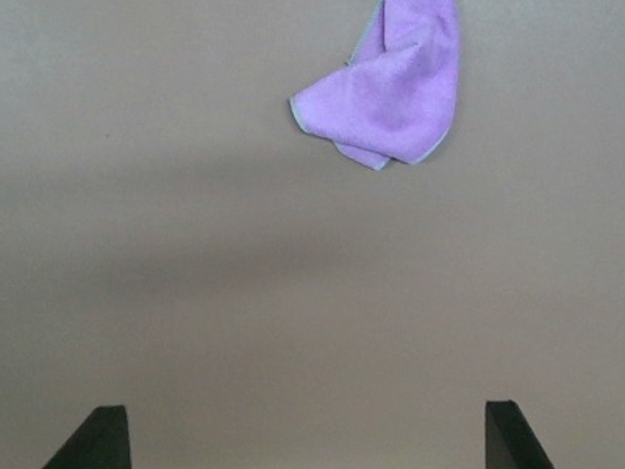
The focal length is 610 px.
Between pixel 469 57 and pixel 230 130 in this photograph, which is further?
pixel 230 130

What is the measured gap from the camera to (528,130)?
60.6 cm

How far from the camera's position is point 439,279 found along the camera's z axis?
659 millimetres

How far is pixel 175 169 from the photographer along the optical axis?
0.651 meters

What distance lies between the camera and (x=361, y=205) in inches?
25.38

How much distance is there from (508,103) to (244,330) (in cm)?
37.9

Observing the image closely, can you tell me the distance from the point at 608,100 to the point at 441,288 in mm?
262

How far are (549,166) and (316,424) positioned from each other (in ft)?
1.293

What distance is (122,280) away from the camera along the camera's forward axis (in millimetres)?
692

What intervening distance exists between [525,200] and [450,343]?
0.180 m

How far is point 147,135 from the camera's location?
2.109 ft

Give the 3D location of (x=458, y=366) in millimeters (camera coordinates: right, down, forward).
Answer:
(166, 149, 686)

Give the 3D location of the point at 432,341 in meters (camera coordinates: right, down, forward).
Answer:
(0.135, 0.119, 0.680)

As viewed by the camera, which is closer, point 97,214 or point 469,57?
point 469,57

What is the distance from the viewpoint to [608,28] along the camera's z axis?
0.569m

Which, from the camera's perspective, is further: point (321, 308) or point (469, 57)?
point (321, 308)

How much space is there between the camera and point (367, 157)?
2.042 feet
